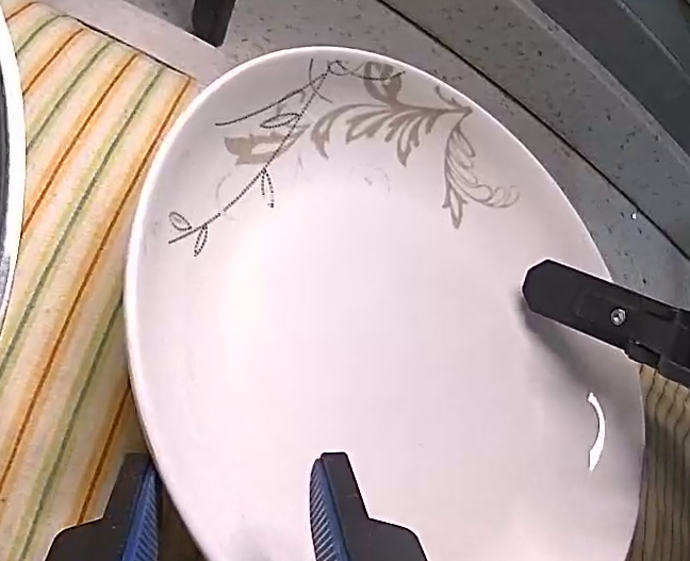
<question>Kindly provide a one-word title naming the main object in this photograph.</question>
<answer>Plate</answer>
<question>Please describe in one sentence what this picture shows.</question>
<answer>A white plate with a grey and beige leaf pattern is seen beside black gripper parts, with a striped cloth and a speckled grey surface around it.</answer>
<question>Which is the more faraway one, the surface at (548, 267) or the surface at (230, 312)? Answer in JSON.</question>
<answer>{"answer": "surface at (548, 267)"}</answer>
<question>Tell me the distance from the viewpoint to the surface at (606, 27). Give it in cm. Answer in JSON.</question>
<answer>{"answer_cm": 31.4}</answer>
<question>Looking at this photo, what's the depth of the surface at (235, 51)? Give it in cm. Answer in JSON.</question>
<answer>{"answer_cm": 24.8}</answer>
<question>So is the striped cloth at pixel (81, 191) further from the camera than 30 centimeters, would you say? Answer in JSON.</question>
<answer>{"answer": false}</answer>
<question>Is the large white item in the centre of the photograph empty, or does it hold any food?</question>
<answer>Empty of food</answer>
